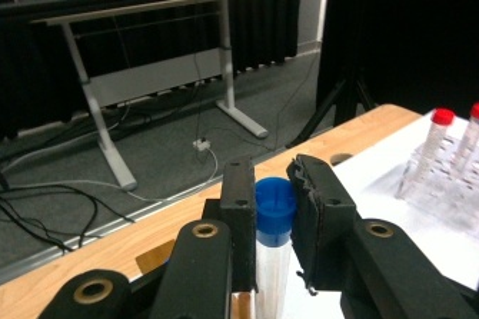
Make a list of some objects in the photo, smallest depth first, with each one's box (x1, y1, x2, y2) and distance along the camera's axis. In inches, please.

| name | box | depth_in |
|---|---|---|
| test tube with red cap | [413, 107, 455, 180] | 13.2 |
| grey metal desk frame | [37, 0, 269, 190] | 56.2 |
| white power socket | [193, 139, 210, 152] | 64.2 |

